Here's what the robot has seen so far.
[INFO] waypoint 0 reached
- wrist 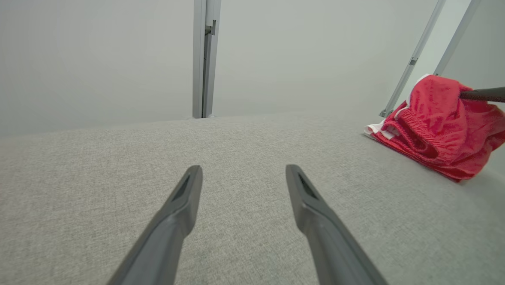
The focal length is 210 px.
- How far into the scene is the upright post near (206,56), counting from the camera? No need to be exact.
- Around 594 millimetres.
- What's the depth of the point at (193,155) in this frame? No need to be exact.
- About 237 millimetres.
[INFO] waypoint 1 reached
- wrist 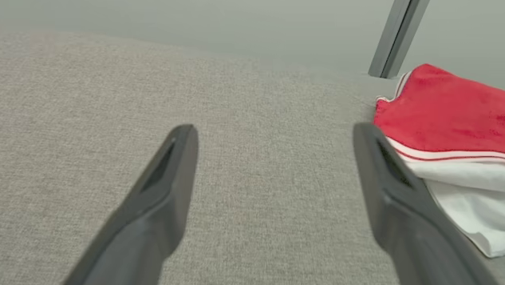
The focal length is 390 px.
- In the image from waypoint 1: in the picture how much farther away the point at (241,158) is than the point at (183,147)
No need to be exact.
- My estimate is 184 millimetres.
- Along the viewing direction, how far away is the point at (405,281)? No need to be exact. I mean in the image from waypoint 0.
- It's 143 millimetres away.
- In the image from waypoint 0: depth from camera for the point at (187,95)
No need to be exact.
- It's 608 millimetres away.
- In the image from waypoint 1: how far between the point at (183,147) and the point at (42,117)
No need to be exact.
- I get 233 millimetres.
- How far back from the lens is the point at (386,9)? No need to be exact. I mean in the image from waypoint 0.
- Close to 807 millimetres.
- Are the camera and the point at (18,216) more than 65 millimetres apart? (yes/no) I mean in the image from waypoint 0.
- yes
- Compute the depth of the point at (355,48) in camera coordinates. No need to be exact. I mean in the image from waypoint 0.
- 834 millimetres or so.
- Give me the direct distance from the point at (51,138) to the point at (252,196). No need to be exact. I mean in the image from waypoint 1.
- About 139 millimetres apart.
